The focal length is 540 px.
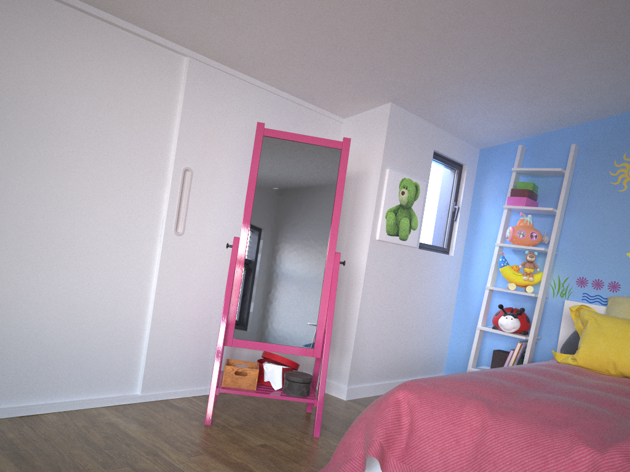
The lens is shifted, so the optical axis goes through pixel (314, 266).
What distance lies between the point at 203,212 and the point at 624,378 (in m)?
2.31

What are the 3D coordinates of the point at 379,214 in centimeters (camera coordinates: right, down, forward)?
(40, -32, 337)

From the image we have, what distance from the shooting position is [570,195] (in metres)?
3.73

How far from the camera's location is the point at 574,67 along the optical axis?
115 inches

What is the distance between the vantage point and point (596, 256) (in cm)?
358

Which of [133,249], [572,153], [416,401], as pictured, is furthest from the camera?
[572,153]

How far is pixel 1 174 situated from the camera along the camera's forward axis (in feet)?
7.09

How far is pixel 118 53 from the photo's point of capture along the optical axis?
2441 mm

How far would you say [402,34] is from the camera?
256 cm

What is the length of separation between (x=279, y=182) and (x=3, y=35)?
4.28 feet

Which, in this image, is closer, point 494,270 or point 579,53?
point 579,53

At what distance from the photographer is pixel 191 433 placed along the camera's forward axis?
7.89ft

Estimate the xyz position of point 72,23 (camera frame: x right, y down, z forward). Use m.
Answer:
(-1.02, -1.02, 2.28)

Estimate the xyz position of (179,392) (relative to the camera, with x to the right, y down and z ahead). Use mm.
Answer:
(-714, 670, 2881)

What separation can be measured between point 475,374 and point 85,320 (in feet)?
5.79

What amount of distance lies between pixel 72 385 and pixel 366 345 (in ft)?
5.67

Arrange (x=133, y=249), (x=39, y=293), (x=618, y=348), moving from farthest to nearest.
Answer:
(x=618, y=348) > (x=133, y=249) > (x=39, y=293)

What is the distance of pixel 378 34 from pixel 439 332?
2.32 meters

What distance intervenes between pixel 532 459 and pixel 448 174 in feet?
8.81

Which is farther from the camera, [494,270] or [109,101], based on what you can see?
[494,270]

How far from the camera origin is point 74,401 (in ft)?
8.18

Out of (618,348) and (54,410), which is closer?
(54,410)

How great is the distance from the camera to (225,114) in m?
2.88
